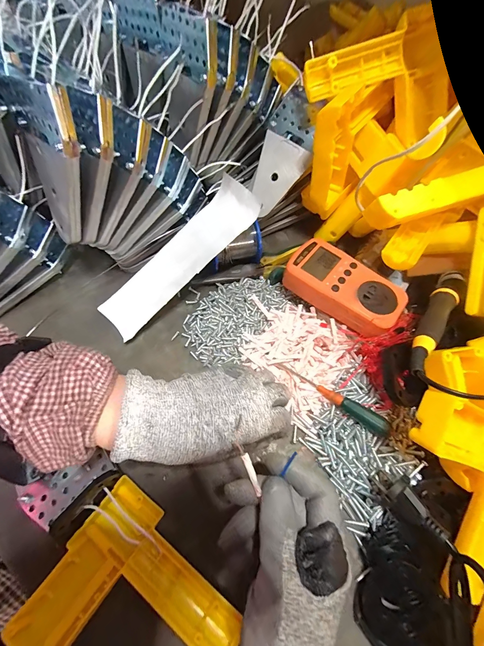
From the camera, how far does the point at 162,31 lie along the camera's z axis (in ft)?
0.881

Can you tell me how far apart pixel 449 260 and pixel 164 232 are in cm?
33.5

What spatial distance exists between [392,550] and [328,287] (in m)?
0.237

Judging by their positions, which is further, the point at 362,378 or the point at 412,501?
the point at 362,378

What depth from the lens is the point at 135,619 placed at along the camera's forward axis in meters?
0.224

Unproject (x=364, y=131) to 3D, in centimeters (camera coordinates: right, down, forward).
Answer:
(13.9, -21.7, 31.9)

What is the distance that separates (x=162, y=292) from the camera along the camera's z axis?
321 mm

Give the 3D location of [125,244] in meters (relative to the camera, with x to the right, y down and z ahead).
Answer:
(-0.135, -0.091, 0.326)

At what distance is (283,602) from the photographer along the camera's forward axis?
0.157 meters

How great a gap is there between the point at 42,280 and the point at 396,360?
0.402 metres

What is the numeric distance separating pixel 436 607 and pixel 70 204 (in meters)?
0.456

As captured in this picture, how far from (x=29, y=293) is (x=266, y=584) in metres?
0.369

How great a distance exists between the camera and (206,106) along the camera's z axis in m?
0.281

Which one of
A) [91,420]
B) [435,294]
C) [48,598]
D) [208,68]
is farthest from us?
[435,294]

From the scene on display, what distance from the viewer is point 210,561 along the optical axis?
0.239 metres

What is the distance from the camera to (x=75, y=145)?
0.718ft

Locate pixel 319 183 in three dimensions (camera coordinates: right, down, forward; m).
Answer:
(0.090, -0.161, 0.325)

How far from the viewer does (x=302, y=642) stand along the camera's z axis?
5.94 inches

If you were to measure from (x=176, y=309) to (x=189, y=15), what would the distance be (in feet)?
0.895

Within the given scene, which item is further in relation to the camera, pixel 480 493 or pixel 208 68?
pixel 208 68

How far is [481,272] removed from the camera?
0.930ft

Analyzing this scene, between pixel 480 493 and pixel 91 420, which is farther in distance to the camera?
pixel 480 493

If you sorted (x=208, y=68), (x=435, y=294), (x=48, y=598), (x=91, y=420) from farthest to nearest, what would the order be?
(x=435, y=294) → (x=208, y=68) → (x=48, y=598) → (x=91, y=420)
